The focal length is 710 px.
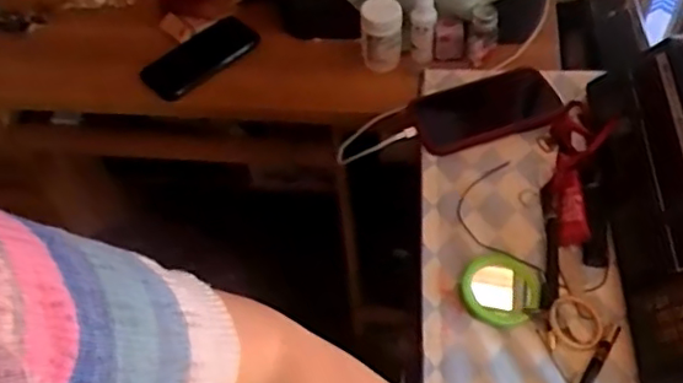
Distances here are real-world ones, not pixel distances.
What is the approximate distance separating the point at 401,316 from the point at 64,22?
87.9 cm

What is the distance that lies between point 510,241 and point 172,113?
1.902 feet

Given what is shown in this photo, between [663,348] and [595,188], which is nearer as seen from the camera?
[663,348]

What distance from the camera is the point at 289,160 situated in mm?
1201

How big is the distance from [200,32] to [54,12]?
10.62 inches

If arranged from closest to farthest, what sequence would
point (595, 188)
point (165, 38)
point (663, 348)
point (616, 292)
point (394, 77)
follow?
1. point (663, 348)
2. point (616, 292)
3. point (595, 188)
4. point (394, 77)
5. point (165, 38)

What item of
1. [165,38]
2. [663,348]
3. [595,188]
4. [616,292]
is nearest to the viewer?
[663,348]

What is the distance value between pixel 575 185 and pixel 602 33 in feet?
1.950

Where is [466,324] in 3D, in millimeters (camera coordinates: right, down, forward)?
(108, 116, 610)

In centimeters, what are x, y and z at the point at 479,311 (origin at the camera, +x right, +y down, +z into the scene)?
(12.1, 10.5, 61.6)

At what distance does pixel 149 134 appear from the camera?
1.176 m

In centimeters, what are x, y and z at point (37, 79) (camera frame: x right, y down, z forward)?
(-45.7, -16.9, 107.4)

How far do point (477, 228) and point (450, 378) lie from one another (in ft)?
0.523

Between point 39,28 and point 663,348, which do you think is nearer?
point 663,348

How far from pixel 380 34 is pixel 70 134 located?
22.33 inches

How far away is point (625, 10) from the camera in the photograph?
1129 mm

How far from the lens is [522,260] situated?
647mm

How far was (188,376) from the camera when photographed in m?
0.330

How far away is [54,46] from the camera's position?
3.746 ft

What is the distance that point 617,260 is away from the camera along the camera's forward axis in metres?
0.630

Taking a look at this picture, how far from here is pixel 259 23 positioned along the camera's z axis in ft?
3.669

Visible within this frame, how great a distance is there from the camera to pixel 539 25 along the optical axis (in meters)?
1.018

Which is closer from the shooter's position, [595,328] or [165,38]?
[595,328]
